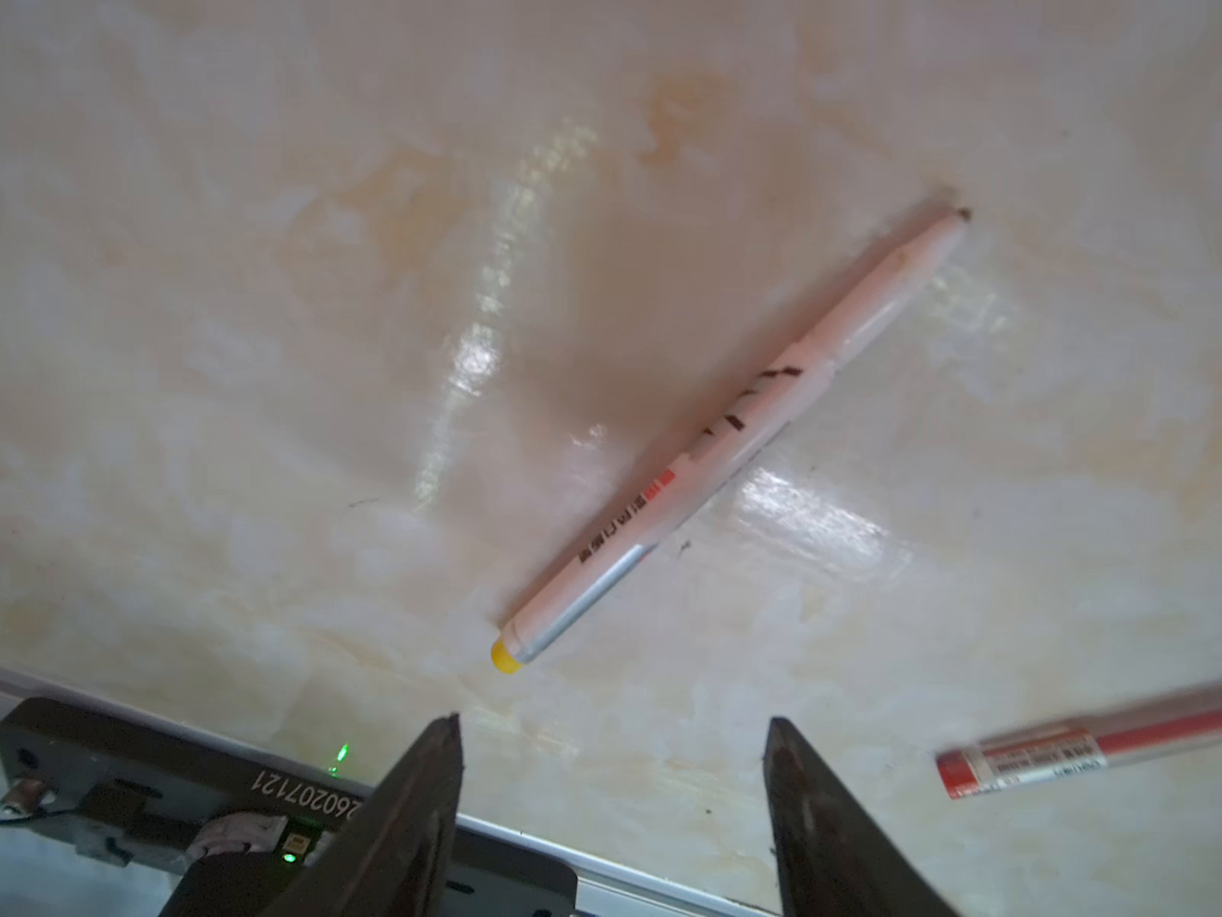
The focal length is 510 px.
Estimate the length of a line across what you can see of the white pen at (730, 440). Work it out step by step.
Real span ≈ 13.1 cm
Edges: (494, 663), (969, 216)
Span in pixels = √((969 − 494)² + (663 − 216)²) = 652 px
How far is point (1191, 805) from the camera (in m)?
0.15
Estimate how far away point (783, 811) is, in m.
0.09
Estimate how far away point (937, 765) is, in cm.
14.6
